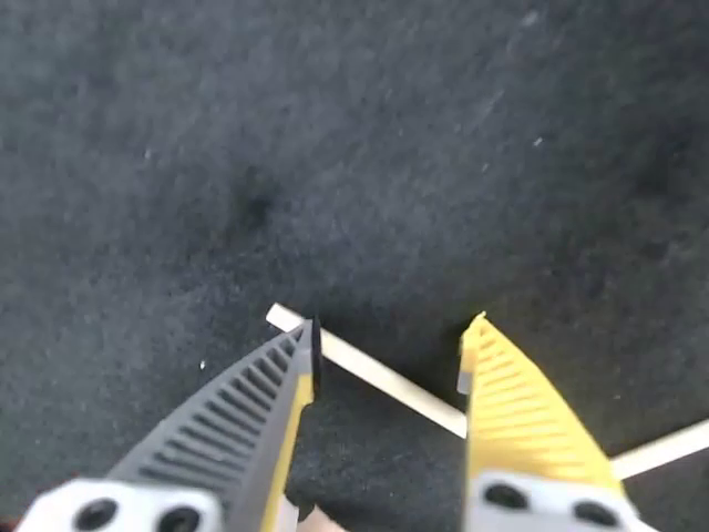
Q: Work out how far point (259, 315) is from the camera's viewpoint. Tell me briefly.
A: 4.8 in, roughly.
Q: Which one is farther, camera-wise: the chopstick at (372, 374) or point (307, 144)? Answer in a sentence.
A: The chopstick at (372, 374), it's more distant.
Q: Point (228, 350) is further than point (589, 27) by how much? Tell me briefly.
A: Just about 1.5 in.
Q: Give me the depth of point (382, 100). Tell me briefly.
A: 3.8 in or so.
